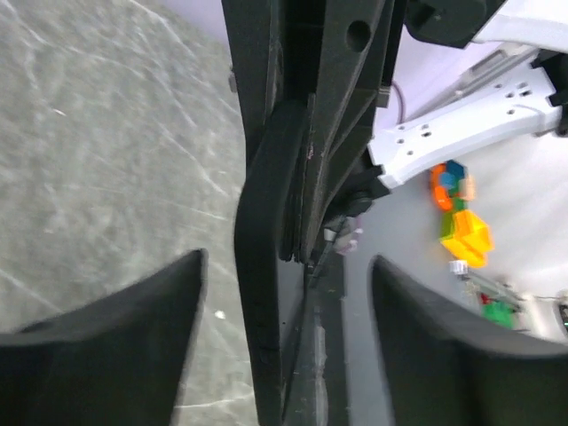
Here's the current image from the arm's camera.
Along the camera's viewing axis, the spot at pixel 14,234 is 12.9 inches out.
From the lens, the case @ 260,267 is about 4.0 inches away.
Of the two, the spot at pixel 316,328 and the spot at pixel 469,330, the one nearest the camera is the spot at pixel 469,330.
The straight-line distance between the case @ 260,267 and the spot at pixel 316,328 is 16.3 inches.
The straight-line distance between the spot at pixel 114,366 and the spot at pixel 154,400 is 1.1 inches.
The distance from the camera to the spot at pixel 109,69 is 18.0 inches.
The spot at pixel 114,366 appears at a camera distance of 3.1 inches.
